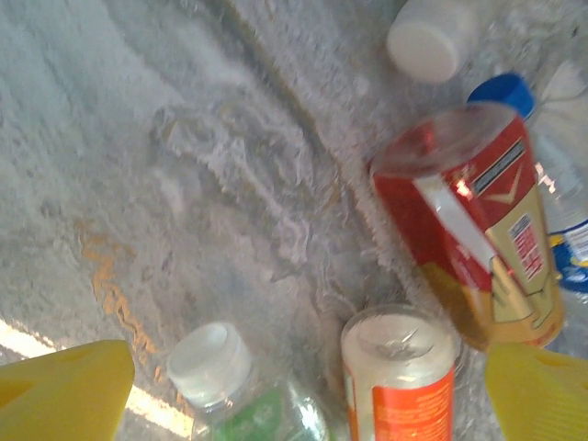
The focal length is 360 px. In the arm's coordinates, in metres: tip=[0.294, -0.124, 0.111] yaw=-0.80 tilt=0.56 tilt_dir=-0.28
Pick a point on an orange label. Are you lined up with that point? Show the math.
Orange label: at (407, 413)
Spot straight below the gripper: (209, 262)
Offset right in the image ≈ 0.076 m
Offset up in the image ≈ -0.072 m
Image right, in the arm's axes = (cos(yaw), sin(yaw)) = (cos(-0.80), sin(-0.80)) = (0.697, -0.717)
Image up, in the arm's axes = (-sin(yaw), cos(yaw)) = (0.717, 0.697)
Move = offset right × image right + offset up × image up = 0.076 × (0.697, -0.717) + (-0.072) × (0.717, 0.697) = (0.001, -0.105) m
New position = tip + move = (0.294, -0.124) + (0.001, -0.105) = (0.295, -0.229) m
Length of the move = √(0.001² + (-0.105)²) = 0.105 m
Lined up (within 0.02 m)? 0.105 ≥ 0.02, so no
